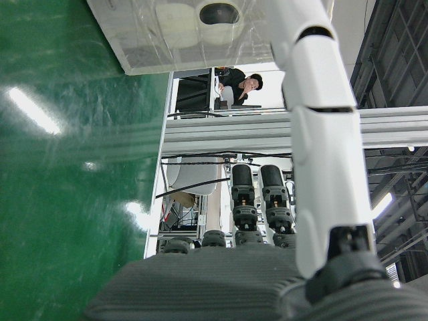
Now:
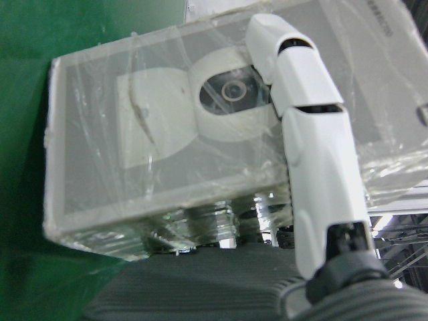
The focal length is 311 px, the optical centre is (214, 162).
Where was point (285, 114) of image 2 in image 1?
moved
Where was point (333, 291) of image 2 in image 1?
on the gripper
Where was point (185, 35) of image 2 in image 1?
out of view
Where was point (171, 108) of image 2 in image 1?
out of view
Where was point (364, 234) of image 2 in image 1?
on the gripper
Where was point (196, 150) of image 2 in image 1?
out of view
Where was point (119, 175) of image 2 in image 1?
out of view
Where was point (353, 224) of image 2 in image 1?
on the gripper
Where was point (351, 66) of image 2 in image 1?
out of view
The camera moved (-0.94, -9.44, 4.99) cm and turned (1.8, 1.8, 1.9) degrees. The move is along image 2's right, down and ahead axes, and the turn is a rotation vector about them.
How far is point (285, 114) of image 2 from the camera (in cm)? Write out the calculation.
Same point in image 1: it moved, so can't triangulate
Depth ~ 9.3 cm
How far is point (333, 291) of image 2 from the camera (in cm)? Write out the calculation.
Same point in image 1: it moves with the camera, so can't triangulate
Depth ~ 7.5 cm
